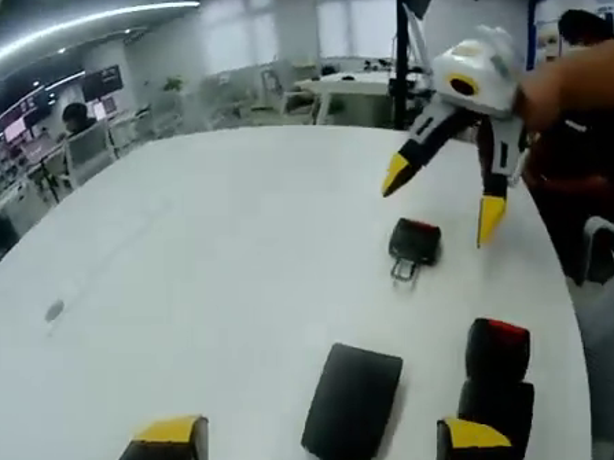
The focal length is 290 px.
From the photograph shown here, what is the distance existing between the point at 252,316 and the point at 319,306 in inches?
2.38

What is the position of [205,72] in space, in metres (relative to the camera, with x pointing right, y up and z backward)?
(-1.557, 2.511, -3.861)

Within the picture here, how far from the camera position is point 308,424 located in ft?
0.472

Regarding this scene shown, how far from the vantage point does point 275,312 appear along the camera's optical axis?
0.813 ft

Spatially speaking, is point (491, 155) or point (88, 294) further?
point (88, 294)

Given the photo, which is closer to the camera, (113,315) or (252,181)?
(113,315)

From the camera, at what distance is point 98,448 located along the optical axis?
0.446ft

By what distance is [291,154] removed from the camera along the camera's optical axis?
0.591 m

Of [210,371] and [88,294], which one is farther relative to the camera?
[88,294]

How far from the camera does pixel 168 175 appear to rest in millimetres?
584

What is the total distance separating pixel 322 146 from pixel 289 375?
520 mm

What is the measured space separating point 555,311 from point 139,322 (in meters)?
0.435

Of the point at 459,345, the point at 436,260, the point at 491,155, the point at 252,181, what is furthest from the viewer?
the point at 252,181

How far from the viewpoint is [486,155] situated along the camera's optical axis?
24.9cm

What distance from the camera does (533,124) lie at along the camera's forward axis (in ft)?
0.713

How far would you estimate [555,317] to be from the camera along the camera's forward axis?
20.7 centimetres

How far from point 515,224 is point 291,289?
33.3 cm

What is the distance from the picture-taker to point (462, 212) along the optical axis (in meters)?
0.370

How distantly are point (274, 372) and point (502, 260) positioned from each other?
279 millimetres

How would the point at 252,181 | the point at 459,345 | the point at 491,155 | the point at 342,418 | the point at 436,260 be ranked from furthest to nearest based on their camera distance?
the point at 252,181
the point at 436,260
the point at 491,155
the point at 459,345
the point at 342,418

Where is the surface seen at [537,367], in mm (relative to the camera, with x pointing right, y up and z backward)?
(198, -107, -169)

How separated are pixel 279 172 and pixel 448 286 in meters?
0.350

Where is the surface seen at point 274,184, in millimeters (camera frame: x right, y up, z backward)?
(-53, 74, -467)
